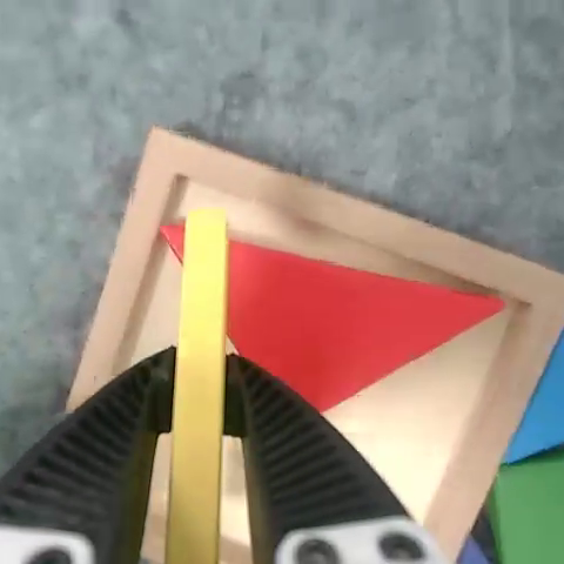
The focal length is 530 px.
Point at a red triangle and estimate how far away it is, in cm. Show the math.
Pixel: (328, 328)
Edges: (338, 402), (366, 271)
Size in the image = sqrt((366 - 338)**2 + (402 - 271)**2) = 134 px
Real size ~ 3.7 cm
Depth = focal length * real size / size in the image = 530 * 3.7 / 134 = 14.6 cm
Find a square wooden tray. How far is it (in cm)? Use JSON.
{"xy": [435, 423], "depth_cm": 15.5}
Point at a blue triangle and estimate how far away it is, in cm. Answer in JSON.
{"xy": [563, 410], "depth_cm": 14.6}
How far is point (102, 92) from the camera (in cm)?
15.3
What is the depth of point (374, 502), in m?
0.082
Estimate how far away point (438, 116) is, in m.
0.145
